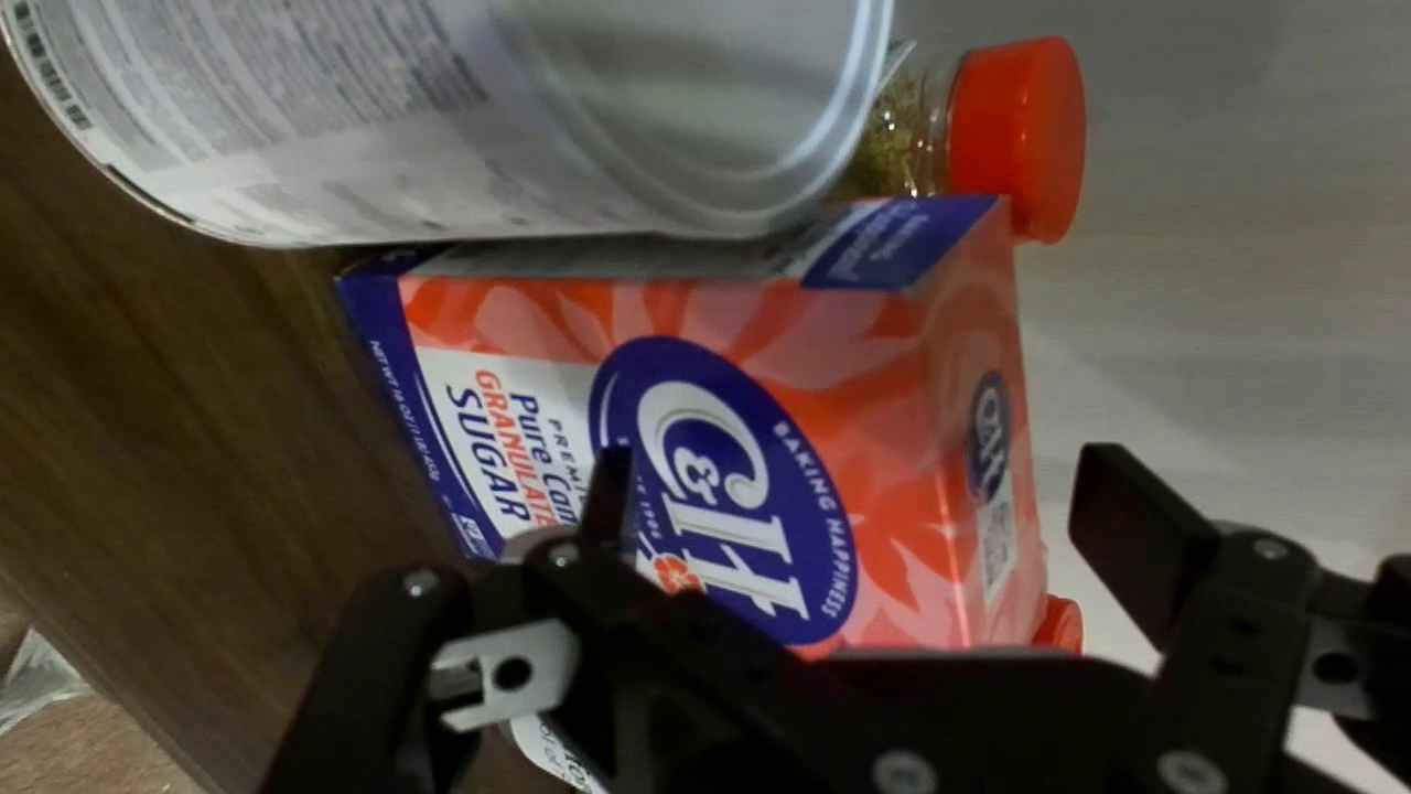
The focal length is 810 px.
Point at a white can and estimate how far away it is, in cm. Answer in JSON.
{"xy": [419, 121], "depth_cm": 10.6}
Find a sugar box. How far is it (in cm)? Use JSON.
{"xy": [760, 429], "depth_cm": 14.5}
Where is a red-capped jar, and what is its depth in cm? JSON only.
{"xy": [1013, 132], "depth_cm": 20.7}
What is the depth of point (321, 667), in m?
0.093
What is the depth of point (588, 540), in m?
0.120
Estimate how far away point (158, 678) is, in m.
0.194
